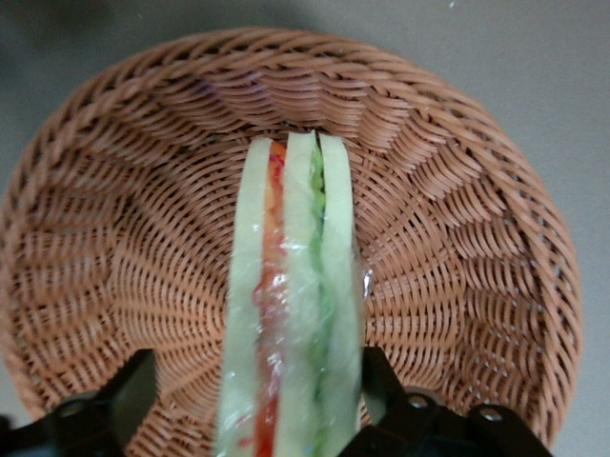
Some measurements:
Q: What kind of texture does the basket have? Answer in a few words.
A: Woven wicker
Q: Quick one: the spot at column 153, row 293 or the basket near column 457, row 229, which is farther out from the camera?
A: spot at column 153, row 293
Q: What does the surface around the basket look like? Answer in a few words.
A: Plain grey surface
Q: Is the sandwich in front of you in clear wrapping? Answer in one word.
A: Yes
